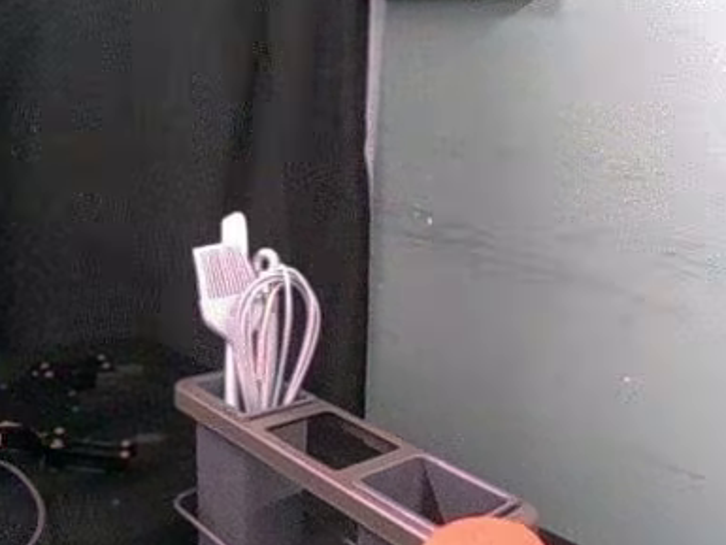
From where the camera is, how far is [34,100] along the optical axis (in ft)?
2.91

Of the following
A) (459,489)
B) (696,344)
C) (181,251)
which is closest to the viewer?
(459,489)

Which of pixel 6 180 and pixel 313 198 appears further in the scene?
pixel 313 198

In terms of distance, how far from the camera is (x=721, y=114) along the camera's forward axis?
2.428ft

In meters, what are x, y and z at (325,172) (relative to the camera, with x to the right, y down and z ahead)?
(-0.050, -0.139, 1.063)

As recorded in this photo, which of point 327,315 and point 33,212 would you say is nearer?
point 33,212

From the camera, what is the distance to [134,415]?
78.1 cm

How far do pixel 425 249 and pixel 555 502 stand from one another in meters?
0.38

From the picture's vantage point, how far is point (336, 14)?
3.334 feet

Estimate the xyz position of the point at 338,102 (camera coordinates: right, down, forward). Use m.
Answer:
(-0.031, -0.232, 1.044)

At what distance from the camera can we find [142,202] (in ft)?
3.22

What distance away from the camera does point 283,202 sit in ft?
3.48

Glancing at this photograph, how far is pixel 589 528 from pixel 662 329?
0.29m

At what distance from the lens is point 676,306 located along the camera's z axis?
0.80m

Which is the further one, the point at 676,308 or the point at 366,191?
the point at 366,191

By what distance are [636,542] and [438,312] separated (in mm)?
397

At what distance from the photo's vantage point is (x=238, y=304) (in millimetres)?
429

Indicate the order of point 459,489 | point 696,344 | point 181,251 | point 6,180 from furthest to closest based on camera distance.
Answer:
1. point 181,251
2. point 6,180
3. point 696,344
4. point 459,489

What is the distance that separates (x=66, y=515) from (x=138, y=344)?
0.41 meters

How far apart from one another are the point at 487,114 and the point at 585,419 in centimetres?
40.3

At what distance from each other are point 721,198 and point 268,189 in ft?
1.93

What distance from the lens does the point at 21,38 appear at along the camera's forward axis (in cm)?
86.6

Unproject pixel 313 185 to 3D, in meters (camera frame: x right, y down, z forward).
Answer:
(-0.066, -0.121, 1.067)
